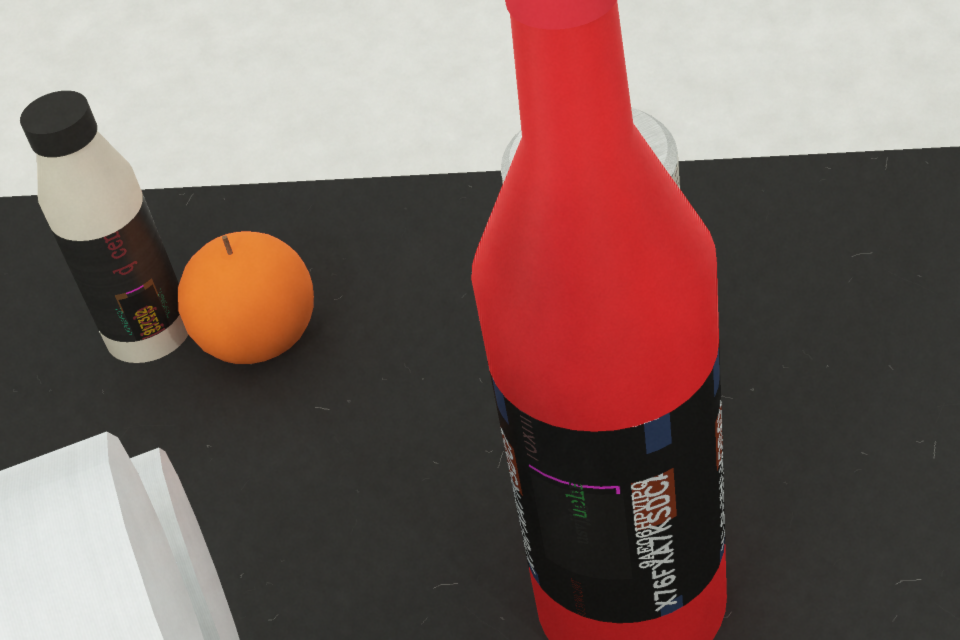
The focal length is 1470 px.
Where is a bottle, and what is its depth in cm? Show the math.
Pixel: (104, 229)
Endpoints: (59, 246), (147, 205)
Size in pixels = √((147 − 59)² + (246 − 205)²) = 97 px
True size ≈ 4.3 cm
Distance from the camera = focal length × true size / size in pixels = 1470 × 4.3 / 97 = 65.2 cm
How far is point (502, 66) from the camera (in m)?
1.989
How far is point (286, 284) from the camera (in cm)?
67.4
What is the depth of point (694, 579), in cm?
52.8
